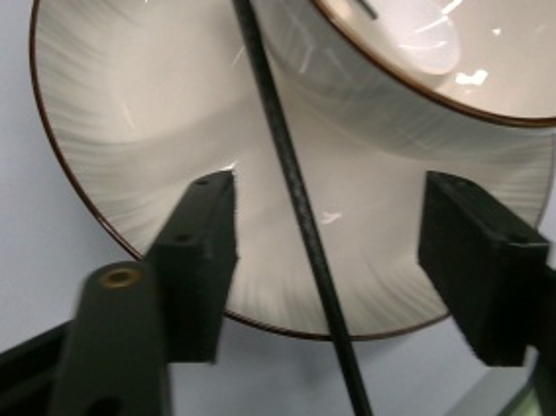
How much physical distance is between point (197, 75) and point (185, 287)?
102mm

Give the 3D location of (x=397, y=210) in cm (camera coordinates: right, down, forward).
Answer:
(4.5, 0.1, 15.8)

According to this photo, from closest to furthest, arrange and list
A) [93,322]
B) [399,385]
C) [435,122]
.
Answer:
[93,322] < [435,122] < [399,385]

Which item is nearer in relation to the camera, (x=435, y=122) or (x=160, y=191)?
(x=435, y=122)

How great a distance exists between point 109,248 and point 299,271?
6.2 cm

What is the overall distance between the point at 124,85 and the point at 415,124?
9.5cm

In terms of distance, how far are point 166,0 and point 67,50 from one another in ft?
0.147

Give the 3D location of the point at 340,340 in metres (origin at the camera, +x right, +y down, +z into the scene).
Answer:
(0.017, 0.037, 0.118)

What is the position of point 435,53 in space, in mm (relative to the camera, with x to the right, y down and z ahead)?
(59, -58, 158)

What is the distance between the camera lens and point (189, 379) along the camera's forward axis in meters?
0.135

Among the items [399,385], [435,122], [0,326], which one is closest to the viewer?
[435,122]

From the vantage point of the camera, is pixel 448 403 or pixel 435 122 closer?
pixel 435 122

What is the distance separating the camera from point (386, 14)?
0.158 meters

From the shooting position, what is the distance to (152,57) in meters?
0.148

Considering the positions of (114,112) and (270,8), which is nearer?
(270,8)

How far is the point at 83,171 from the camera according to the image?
0.114 m

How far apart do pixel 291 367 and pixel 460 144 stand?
0.089 meters

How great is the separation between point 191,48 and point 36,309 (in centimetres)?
10.1

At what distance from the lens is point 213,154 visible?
146mm

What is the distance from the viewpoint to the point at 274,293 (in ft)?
0.405

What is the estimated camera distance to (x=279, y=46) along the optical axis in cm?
11.5

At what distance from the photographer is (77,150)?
117 millimetres

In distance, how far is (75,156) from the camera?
114mm
